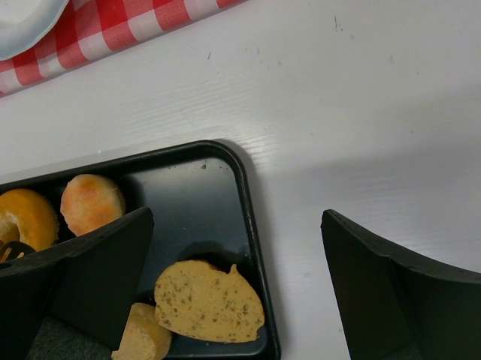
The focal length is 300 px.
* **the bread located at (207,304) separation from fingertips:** 16.8 centimeters.
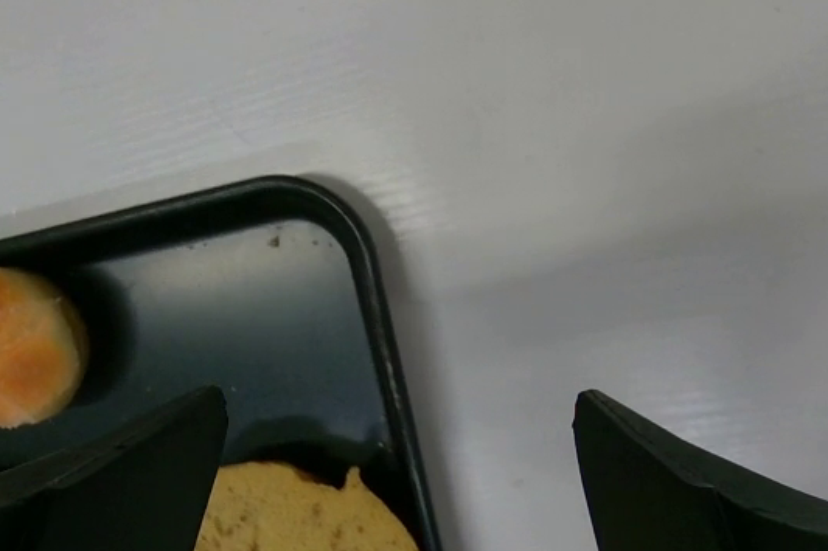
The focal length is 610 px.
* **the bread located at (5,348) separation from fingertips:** 17.8 centimeters.
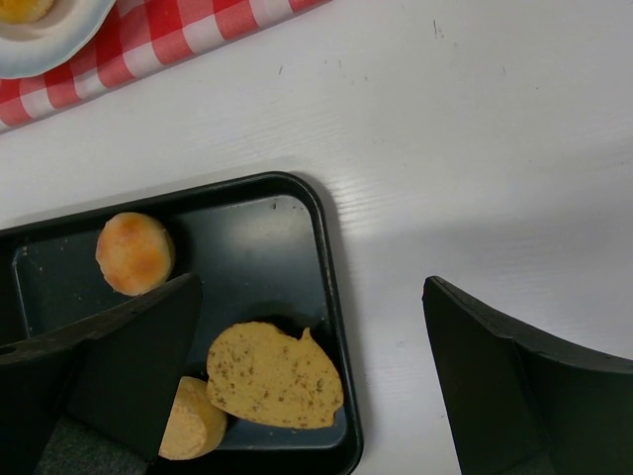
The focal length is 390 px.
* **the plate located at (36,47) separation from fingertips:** 32.2 centimeters.
